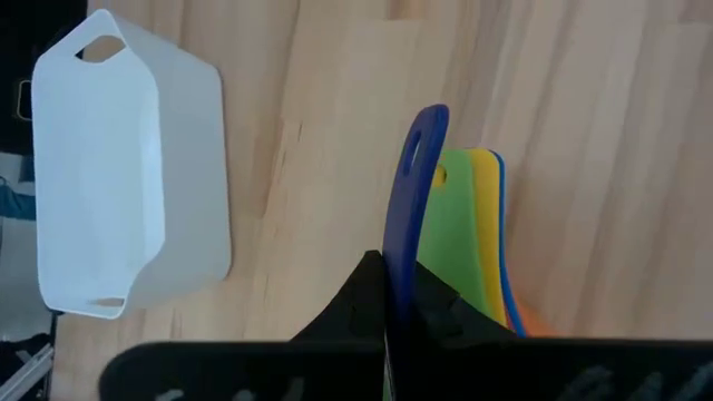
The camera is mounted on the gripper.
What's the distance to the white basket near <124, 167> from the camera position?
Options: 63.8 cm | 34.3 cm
34.3 cm
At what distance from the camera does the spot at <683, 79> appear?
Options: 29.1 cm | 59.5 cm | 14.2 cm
14.2 cm
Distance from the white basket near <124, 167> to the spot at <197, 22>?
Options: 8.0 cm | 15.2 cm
15.2 cm
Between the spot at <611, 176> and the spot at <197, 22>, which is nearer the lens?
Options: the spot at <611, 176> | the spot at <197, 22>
the spot at <611, 176>
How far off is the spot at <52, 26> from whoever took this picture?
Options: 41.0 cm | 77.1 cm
41.0 cm
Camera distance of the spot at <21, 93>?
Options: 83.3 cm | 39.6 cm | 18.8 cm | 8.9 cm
39.6 cm
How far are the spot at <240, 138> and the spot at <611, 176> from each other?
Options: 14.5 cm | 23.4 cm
23.4 cm
